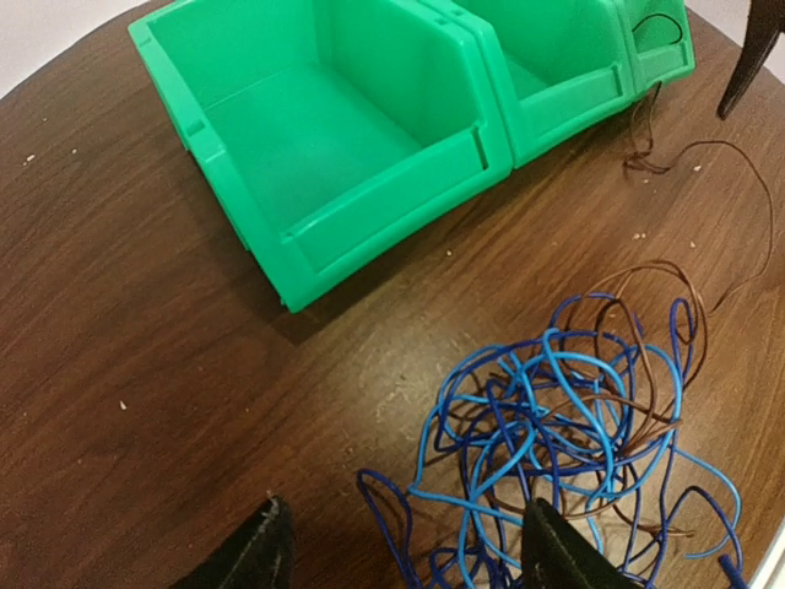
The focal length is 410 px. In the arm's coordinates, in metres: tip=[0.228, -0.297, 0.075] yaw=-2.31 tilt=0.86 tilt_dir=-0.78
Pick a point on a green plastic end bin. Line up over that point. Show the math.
Green plastic end bin: at (339, 122)
Where the gripper would land: (398, 508)
Error right in the image ≈ -0.039 m
Error up in the image ≈ 0.200 m
Image right, in the arm's axes = (cos(yaw), sin(yaw)) = (cos(-2.31), sin(-2.31)) = (-0.674, -0.739)
Image up, in the arm's axes = (-sin(yaw), cos(yaw)) = (0.739, -0.674)
Move = error right × image right + error up × image up = -0.039 × (-0.674, -0.739) + 0.200 × (0.739, -0.674) = (0.174, -0.106) m
New position = tip + move = (0.228, -0.297) + (0.174, -0.106) = (0.402, -0.403) m
Distance to move = √(0.174² + (-0.106)²) = 0.204 m
Already lined up (within 0.02 m)? 0.204 ≥ 0.02, so no
